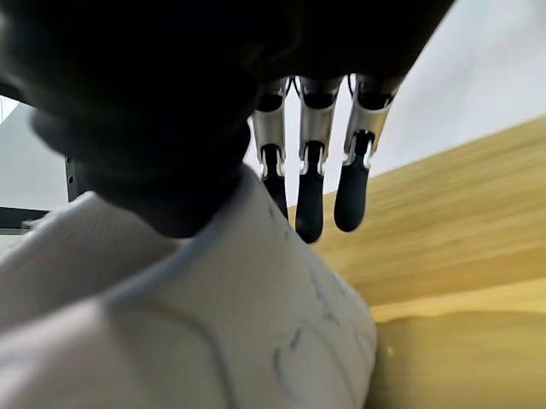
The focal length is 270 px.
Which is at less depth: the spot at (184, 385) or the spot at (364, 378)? The spot at (184, 385).
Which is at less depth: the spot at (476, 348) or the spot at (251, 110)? The spot at (251, 110).
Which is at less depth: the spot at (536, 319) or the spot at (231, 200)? The spot at (231, 200).
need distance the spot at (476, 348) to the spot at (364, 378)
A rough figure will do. About 4 centimetres.
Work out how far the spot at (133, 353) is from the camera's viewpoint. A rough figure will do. About 4 centimetres.
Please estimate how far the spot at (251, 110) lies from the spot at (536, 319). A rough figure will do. About 12 centimetres.
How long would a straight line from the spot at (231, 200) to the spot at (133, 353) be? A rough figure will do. About 3 centimetres.
